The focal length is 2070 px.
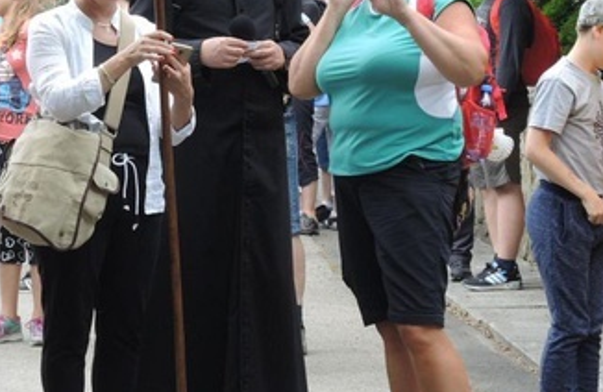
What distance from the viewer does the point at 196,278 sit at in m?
7.55

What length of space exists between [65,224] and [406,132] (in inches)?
45.5

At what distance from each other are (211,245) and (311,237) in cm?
887

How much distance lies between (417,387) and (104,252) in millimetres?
1153

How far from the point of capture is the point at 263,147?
7.57 meters

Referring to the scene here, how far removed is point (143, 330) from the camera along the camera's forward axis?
728cm

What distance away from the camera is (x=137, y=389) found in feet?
24.6

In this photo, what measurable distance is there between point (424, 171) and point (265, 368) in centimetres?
111

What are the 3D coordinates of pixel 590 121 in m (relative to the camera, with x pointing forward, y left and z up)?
(7.82, -1.08, 0.28)

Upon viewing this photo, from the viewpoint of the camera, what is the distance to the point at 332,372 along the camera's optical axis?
32.6ft

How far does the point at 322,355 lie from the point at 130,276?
138 inches

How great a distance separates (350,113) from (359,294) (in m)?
0.62

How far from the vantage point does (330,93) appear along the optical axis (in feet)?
23.0

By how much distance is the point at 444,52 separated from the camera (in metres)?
6.61

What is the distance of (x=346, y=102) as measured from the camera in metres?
6.94

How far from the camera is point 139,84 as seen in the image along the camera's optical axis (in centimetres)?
716

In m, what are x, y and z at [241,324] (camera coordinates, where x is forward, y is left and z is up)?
(7.50, 0.22, -0.46)

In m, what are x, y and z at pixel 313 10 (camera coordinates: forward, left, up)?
(12.62, -0.07, 1.13)
